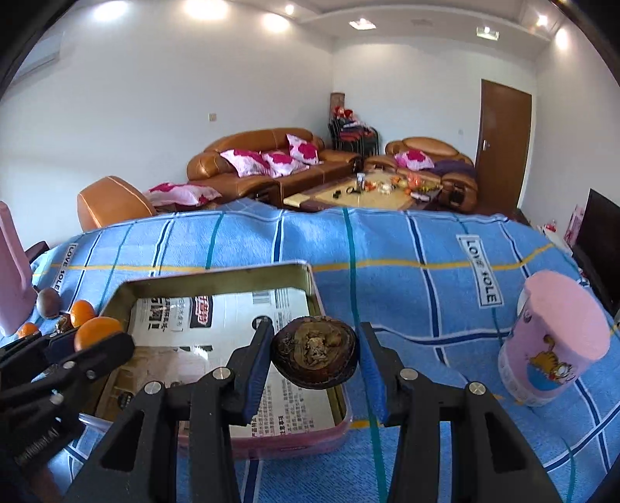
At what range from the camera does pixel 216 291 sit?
0.221 meters

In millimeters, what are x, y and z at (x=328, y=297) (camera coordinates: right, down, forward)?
(15, 30, 227)

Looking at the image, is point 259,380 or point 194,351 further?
point 194,351

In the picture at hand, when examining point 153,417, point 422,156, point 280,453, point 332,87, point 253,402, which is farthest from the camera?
point 332,87

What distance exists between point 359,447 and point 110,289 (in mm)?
323

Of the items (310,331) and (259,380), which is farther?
(310,331)

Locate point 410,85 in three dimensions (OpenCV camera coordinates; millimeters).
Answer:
(1582, -2928, 2777)

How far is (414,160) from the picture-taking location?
2679mm

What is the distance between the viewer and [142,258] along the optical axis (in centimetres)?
24.9

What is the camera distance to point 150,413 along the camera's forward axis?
5.0 centimetres

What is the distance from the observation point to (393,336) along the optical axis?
18.1cm

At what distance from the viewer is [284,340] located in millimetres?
106

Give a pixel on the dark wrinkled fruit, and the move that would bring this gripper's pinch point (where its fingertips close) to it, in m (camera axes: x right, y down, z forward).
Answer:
(314, 357), offset (0.000, 0.004, -0.030)

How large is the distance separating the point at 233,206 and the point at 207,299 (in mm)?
1255

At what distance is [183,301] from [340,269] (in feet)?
0.545

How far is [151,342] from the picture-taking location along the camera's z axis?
7.19 inches

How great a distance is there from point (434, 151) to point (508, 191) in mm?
1445

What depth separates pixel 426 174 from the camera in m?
2.500
